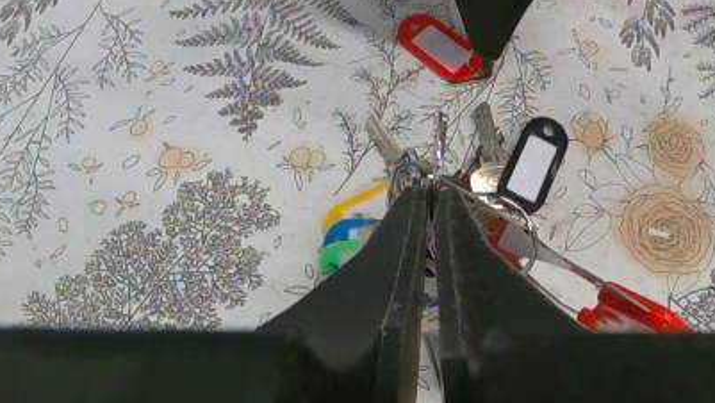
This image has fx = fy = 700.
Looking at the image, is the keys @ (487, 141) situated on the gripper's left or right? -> right
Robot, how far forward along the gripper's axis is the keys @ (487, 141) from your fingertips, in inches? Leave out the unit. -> 4.4
